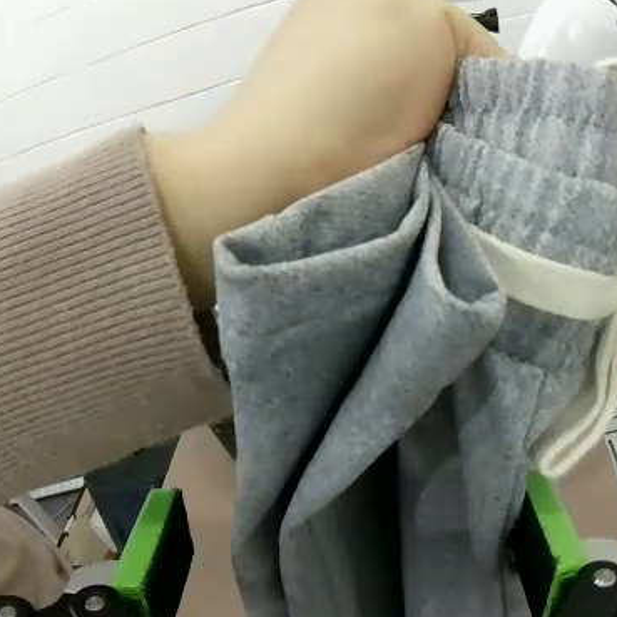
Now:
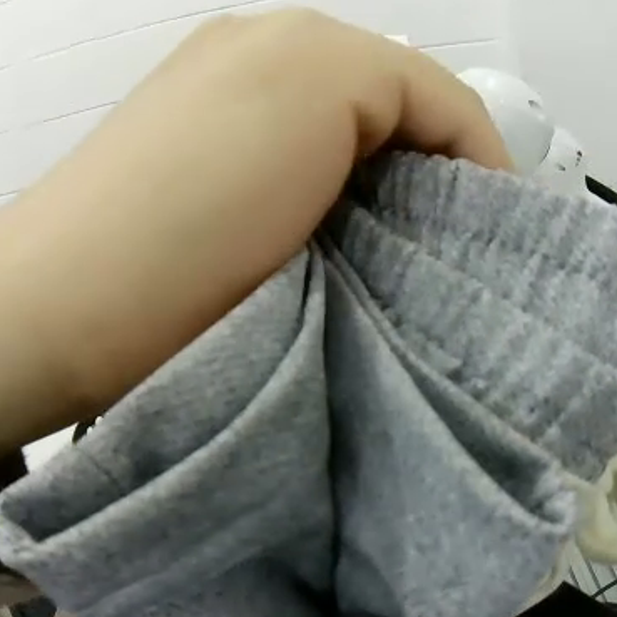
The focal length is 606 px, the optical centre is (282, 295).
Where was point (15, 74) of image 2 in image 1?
[75, 15]
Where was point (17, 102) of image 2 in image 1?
[80, 42]
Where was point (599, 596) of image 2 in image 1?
out of view
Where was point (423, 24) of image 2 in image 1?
out of view
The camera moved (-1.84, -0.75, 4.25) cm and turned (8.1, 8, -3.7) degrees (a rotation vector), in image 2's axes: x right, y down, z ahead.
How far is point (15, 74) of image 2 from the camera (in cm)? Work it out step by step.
Match in image 1: (75, 15)
Lens distortion: too large to triangulate
Estimated depth ≈ 165.2 cm
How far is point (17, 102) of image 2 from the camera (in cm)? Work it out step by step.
Match in image 1: (80, 42)
Lens distortion: too large to triangulate
Estimated depth ≈ 168.3 cm
